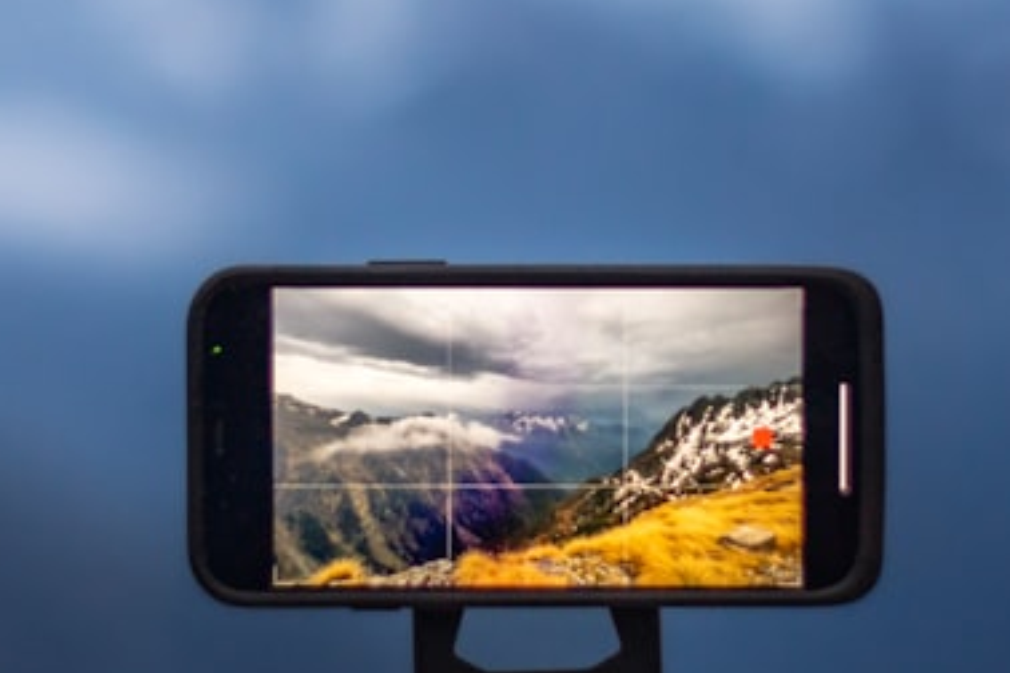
1. the depth at the smartphone at (535, 433)?
[A] 78.7 cm [B] 48.4 cm [C] 29.7 cm [D] 18.3 cm
[B]
2. Guess how far the spot at (402, 383) is from the lens.
[A] 48.2 cm [B] 70.0 cm
[A]
3. Range to the spot at (399, 463)?
[A] 22.8 cm [B] 48.2 cm
[B]
4. What's the distance between the smartphone at (535, 433) and the spot at (647, 431)?
2.4 cm.
5. what is distance of the spot at (647, 431) to the camera
[A] 48.3 cm [B] 101.6 cm
[A]
6. What's the camera depth reading for the spot at (316, 562)?
[A] 117.3 cm [B] 75.3 cm [C] 48.3 cm
[C]
7. Estimate how far the spot at (399, 463) lies from the spot at (402, 383) in the physical scene.
1.7 cm.
